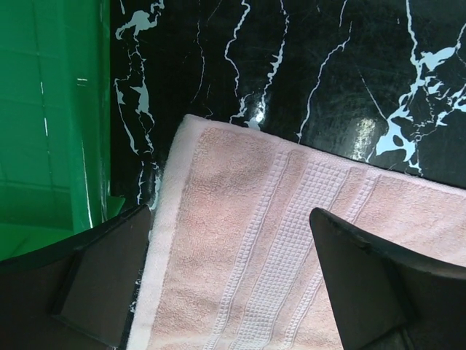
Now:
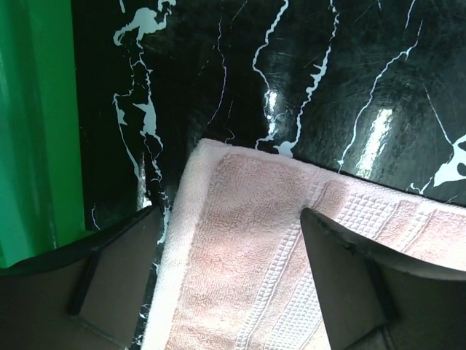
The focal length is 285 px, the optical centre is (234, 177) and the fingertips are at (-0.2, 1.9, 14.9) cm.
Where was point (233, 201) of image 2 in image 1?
[213, 168]
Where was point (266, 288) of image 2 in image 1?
[244, 250]
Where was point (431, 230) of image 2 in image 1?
[377, 192]
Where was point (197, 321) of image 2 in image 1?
[185, 283]
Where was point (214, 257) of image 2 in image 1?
[198, 220]
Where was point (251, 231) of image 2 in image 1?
[229, 194]
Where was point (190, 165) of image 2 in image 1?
[177, 137]
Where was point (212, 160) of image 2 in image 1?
[195, 132]
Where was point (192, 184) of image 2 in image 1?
[179, 154]
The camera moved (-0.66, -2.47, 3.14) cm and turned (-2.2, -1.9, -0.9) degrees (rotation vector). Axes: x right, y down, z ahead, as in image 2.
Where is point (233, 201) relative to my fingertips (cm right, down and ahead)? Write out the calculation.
Match in image 1: (213, 168)
Lens distortion: small
Corrected for the turn = (213, 168) rotated by (2.2, 1.9, 0.9) degrees = (223, 157)
Shift in y = 157 − 201 = -44 px
Pixels from centre = 157 − 177 = -20 px
Depth = (focal length × move down − pixels from centre × move ahead) ÷ shift = (285 × (-2.47) − (-20) × 3.14) ÷ (-44) = (-703.95 − (-62.8)) ÷ (-44) = -641.15 ÷ (-44) = 14.6 cm
Right of the camera = (x − centre x) × depth ÷ focal length = (233 − 234) × 14.6 ÷ 285 = -0.1 cm
Down from the camera = (y − centre y) × depth ÷ focal length = (201 − 177) × 14.6 ÷ 285 = 1.2 cm
Offset = (right, down, depth) − fingertips = (-0.1, 1.2, 14.6) − (-0.2, 1.9, 14.9) = (0.1, -0.7, -0.3) cm
Between the fingers? yes
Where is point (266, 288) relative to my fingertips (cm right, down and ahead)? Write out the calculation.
Match in image 1: (244, 250)
Lens distortion: small
Corrected for the turn = (244, 250) rotated by (2.2, 1.9, 0.9) degrees = (252, 239)
Shift in y = 239 − 288 = -49 px
Pixels from centre = 239 − 177 = 62 px
Depth = (focal length × move down − pixels from centre × move ahead) ÷ shift = (285 × (-2.47) − 62 × 3.14) ÷ (-49) = (-703.95 − 194.68) ÷ (-49) = -898.63 ÷ (-49) = 18.3 cm
Right of the camera = (x − centre x) × depth ÷ focal length = (266 − 234) × 18.3 ÷ 285 = 2.1 cm
Down from the camera = (y − centre y) × depth ÷ focal length = (288 − 177) × 18.3 ÷ 285 = 7.1 cm
Offset = (right, down, depth) − fingertips = (2.1, 7.1, 18.3) − (-0.2, 1.9, 14.9) = (2.3, 5.2, 3.4) cm
Between the fingers? no
